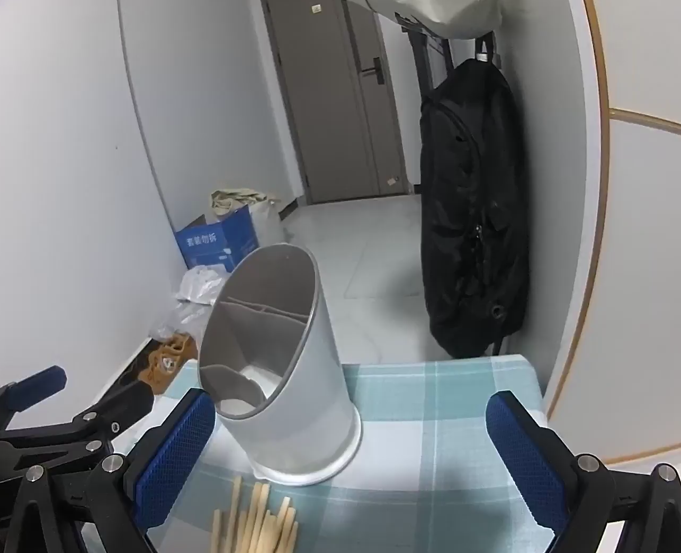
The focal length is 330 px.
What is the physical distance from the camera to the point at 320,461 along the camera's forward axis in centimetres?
23.3

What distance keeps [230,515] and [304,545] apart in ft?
0.243

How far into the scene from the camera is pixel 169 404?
1.162ft

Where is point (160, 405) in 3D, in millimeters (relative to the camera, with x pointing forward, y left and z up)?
(353, 236, -163)

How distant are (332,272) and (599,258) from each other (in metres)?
1.334

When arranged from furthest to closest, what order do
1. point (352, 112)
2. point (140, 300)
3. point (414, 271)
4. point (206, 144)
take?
point (352, 112) > point (206, 144) > point (414, 271) > point (140, 300)

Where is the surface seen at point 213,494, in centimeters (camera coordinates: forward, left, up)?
(23.8, 12.2, -20.1)

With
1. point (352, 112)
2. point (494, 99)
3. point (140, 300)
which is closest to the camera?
point (494, 99)

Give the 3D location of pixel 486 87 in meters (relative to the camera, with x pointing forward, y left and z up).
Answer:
(0.337, -0.183, 0.246)

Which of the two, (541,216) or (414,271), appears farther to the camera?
(414,271)

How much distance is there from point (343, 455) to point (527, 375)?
202 mm

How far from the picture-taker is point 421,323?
107.2cm

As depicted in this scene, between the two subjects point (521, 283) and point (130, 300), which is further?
point (130, 300)

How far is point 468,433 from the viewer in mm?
251

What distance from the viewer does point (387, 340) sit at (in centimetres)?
103.3

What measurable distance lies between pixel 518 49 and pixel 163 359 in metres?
1.210

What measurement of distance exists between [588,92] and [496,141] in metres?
0.176

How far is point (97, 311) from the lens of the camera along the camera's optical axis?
3.088 ft

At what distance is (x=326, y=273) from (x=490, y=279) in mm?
1150

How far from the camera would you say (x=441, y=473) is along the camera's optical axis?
0.223m

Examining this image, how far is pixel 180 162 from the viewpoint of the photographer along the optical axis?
1.398 meters

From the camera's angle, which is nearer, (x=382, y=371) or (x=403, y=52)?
(x=382, y=371)

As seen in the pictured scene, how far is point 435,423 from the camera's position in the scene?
0.272 metres
